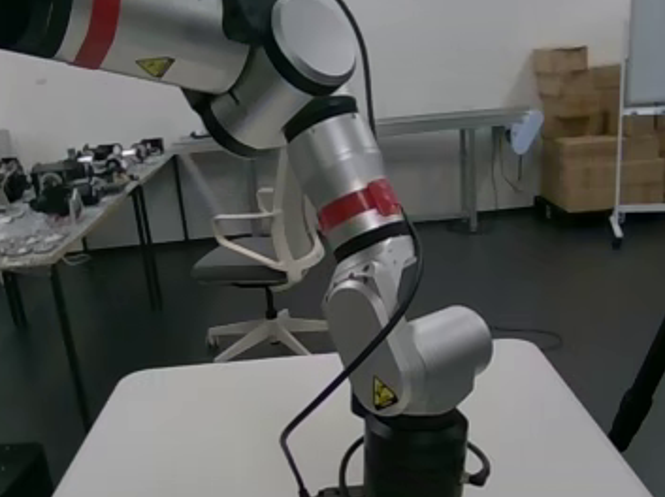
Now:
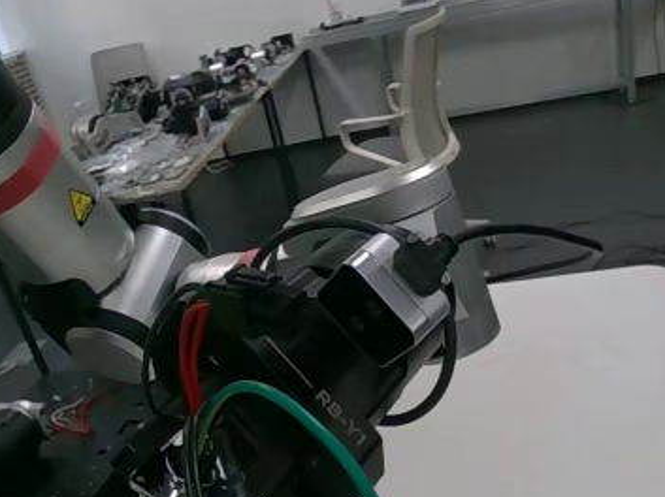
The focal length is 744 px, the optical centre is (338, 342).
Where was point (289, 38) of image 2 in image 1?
[159, 142]
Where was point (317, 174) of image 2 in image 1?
[182, 268]
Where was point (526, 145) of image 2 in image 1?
hidden
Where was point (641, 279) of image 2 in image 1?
[506, 349]
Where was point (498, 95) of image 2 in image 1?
hidden
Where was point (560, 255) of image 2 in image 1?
hidden
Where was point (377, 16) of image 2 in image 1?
hidden
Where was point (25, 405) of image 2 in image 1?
out of view
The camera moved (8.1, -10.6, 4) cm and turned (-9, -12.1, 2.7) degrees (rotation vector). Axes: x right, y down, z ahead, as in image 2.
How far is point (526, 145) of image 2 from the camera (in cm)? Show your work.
Match in image 1: hidden, so can't triangulate
Depth ~ 428.2 cm
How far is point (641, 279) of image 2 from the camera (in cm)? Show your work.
Match in image 1: (506, 349)
Lens distortion: small
Without the rotation = (506, 349) rotated by (9, 12.1, -2.7) degrees = (683, 214)
Shift in y = 214 - 279 = -65 px
Pixels from centre = 214 - 342 = -128 px
Depth = (focal length * move down - pixels from centre * move ahead) / shift = (744 * (-10.6) - (-128) * 4) / (-65) = (-7886.4 - (-512)) / (-65) = -7374.4 / (-65) = 113.5 cm
